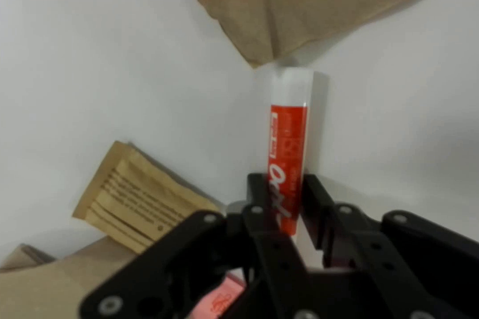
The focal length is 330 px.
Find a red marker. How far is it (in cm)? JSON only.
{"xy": [287, 132], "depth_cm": 15.1}
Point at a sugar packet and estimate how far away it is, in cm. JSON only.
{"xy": [136, 199], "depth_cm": 16.6}
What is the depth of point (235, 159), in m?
0.168
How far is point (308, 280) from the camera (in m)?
0.082
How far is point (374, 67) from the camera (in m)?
0.159
